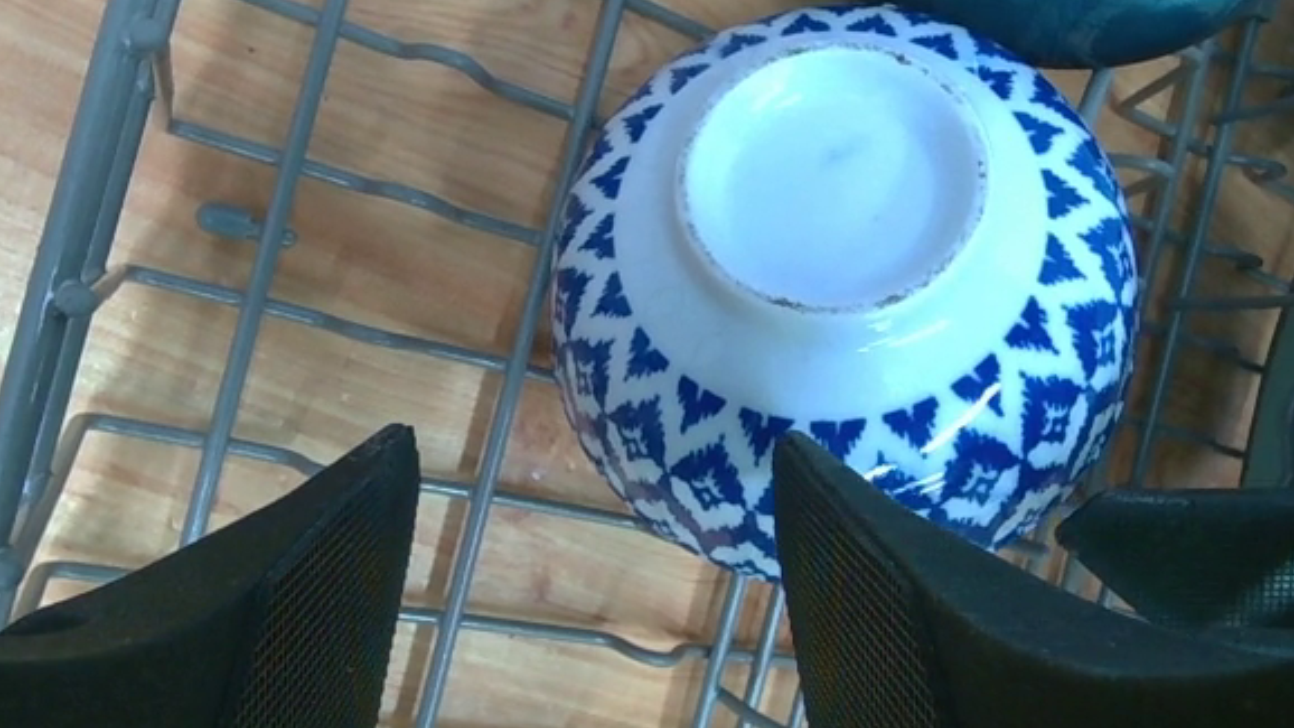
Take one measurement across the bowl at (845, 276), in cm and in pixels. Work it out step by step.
Physical size ≈ 9.8 cm
Edge pixels: (553, 326), (1132, 246)
Size in the image = sqrt((1132 - 553)^2 + (326 - 246)^2) = 585 px
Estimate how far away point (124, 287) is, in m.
0.188
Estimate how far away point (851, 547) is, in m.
0.102
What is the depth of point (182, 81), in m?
0.188
